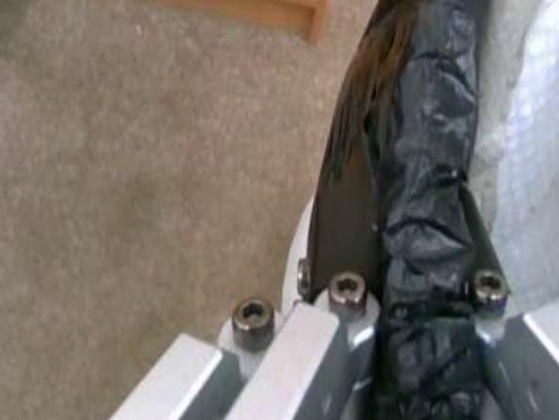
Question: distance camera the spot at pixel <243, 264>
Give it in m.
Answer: I'd say 0.586 meters.

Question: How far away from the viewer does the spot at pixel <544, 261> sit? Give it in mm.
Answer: Maybe 127 millimeters.

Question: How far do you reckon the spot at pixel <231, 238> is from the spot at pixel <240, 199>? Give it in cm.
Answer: Approximately 4.0 centimeters.

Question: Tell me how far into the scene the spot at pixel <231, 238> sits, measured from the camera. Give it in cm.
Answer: 59.3 centimeters or so.

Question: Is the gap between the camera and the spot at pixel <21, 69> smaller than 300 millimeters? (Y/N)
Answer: N

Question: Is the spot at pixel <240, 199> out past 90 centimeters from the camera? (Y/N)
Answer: N

